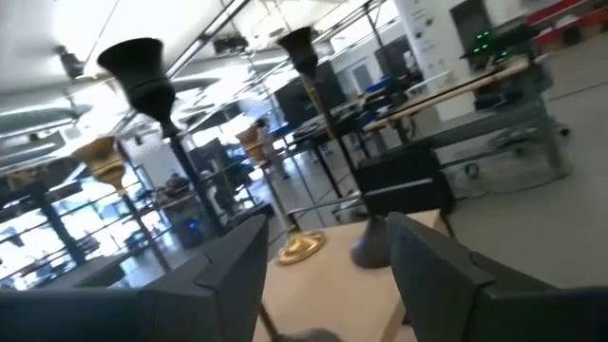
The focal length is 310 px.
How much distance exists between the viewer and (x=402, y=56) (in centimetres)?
468.1

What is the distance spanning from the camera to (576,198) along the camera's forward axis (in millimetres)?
1830

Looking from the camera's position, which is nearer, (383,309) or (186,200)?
(383,309)

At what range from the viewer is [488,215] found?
2089 millimetres

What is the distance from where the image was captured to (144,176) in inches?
191.74

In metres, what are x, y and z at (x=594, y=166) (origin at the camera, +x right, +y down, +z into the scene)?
(1.963, -0.041, 2.047)

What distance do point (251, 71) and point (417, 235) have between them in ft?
16.851

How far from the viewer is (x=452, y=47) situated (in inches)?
175.82

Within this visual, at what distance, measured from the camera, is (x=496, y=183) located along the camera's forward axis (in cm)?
243.1

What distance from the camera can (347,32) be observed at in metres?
4.643

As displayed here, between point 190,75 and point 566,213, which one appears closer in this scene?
point 566,213

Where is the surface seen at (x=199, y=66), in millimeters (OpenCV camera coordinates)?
(-1573, -1658, 4772)

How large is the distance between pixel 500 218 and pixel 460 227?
24.5 cm

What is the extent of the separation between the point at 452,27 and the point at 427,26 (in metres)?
0.348

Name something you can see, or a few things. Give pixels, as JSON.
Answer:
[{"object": "black holder", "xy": [143, 70]}]

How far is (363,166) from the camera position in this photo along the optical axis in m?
2.509

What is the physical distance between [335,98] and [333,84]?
12.7cm

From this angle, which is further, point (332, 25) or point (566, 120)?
point (332, 25)
